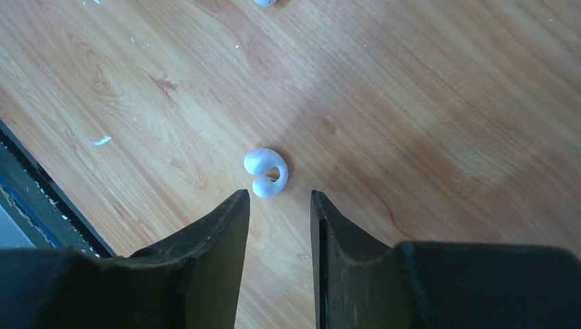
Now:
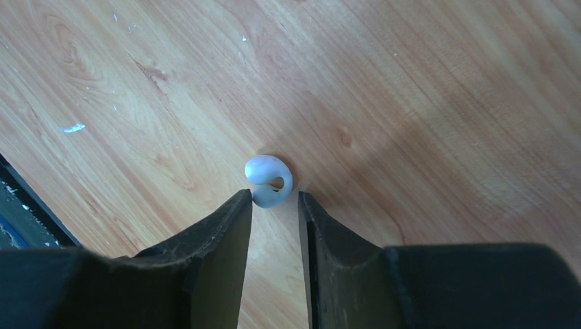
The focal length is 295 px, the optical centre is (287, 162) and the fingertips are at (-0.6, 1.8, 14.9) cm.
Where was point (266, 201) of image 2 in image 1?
[265, 192]
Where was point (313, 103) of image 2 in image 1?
[299, 97]
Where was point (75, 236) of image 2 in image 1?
[106, 241]
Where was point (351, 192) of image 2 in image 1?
[340, 177]
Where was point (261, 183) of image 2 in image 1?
[259, 174]
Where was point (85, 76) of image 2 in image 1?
[110, 93]
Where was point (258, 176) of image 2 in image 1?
[256, 168]
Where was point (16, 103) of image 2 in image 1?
[56, 123]
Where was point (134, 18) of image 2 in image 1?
[147, 39]
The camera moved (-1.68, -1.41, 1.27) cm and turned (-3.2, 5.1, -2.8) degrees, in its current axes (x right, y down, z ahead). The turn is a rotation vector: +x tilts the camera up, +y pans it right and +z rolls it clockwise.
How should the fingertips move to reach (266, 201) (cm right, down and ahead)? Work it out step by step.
Same point in image 1: (265, 192)
Lens distortion: small
Corrected for the turn = (265, 192) rotated by (3.2, -5.1, 2.8) degrees = (237, 174)
Shift in x = 237 - 266 = -29 px
Pixels from centre = 237 - 287 = -50 px
Depth = (focal length × move right - pixels from centre × move ahead) / shift = (295 × (-1.68) - (-50) × 1.27) / (-29) = (-495.6 - (-63.5)) / (-29) = -432.1 / (-29) = 14.9 cm
Right of the camera = (x - centre x) × depth / focal length = (266 - 287) × 14.9 / 295 = -1.1 cm
Down from the camera = (y - centre y) × depth / focal length = (201 - 162) × 14.9 / 295 = 2.0 cm
Offset = (right, down, depth) - fingertips = (-1.1, 2.0, 14.9) - (-0.6, 1.8, 14.9) = (-0.5, 0.2, 0.0) cm
Would the fingertips close on that exact spot? yes
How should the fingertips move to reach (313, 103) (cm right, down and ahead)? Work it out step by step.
Same point in image 1: (299, 97)
Lens distortion: small
Corrected for the turn = (299, 97) rotated by (3.2, -5.1, 2.8) degrees = (276, 80)
Shift in x = 276 - 313 = -37 px
Pixels from centre = 276 - 287 = -11 px
Depth = (focal length × move right - pixels from centre × move ahead) / shift = (295 × (-1.68) - (-11) × 1.27) / (-37) = (-495.6 - (-13.97)) / (-37) = -481.63 / (-37) = 13.0 cm
Right of the camera = (x - centre x) × depth / focal length = (313 - 287) × 13.0 / 295 = 1.1 cm
Down from the camera = (y - centre y) × depth / focal length = (103 - 162) × 13.0 / 295 = -2.6 cm
Offset = (right, down, depth) - fingertips = (1.1, -2.6, 13.0) - (-0.6, 1.8, 14.9) = (1.7, -4.4, -1.9) cm
Would the fingertips close on that exact spot? no
